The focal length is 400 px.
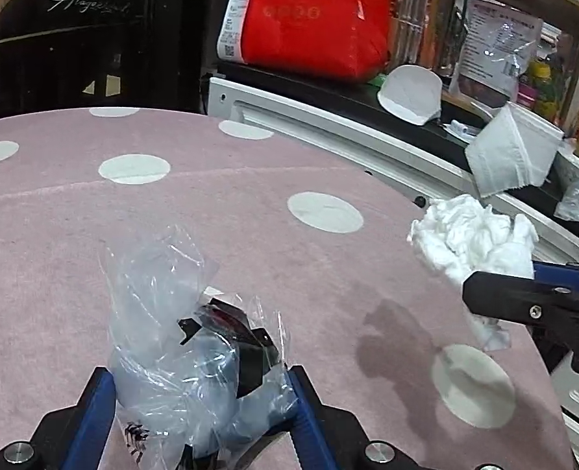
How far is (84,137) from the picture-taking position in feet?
1.358

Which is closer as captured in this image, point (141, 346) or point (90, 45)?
point (141, 346)

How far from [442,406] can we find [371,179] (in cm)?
29.2

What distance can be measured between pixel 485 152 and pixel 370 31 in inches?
11.99

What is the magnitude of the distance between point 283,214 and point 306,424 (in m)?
0.263

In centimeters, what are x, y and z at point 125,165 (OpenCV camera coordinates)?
(-16.0, -7.2, 37.0)

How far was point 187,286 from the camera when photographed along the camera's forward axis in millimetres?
112

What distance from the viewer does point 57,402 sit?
6.16 inches

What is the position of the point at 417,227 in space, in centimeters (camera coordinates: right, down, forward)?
(6.3, -0.5, 19.0)

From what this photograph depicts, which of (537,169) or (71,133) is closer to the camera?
(71,133)

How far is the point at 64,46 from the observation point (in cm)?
97.0

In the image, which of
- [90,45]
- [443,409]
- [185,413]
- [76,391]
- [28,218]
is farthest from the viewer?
[90,45]

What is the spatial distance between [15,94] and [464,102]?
3.779 feet

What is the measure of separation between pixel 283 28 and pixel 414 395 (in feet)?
2.051

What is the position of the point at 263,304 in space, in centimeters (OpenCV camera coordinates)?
(-1.6, 4.3, 24.9)

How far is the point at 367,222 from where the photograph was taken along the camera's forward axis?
0.369m

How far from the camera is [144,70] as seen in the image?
1203 millimetres

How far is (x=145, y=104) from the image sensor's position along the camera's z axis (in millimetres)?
1257

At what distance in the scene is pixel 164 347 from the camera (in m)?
0.103

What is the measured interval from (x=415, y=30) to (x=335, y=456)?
0.969 m

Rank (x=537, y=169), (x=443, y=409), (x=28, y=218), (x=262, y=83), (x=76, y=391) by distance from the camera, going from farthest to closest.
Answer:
1. (x=262, y=83)
2. (x=537, y=169)
3. (x=28, y=218)
4. (x=443, y=409)
5. (x=76, y=391)

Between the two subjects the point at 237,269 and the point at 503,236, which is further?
the point at 237,269

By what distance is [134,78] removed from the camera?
123.2cm
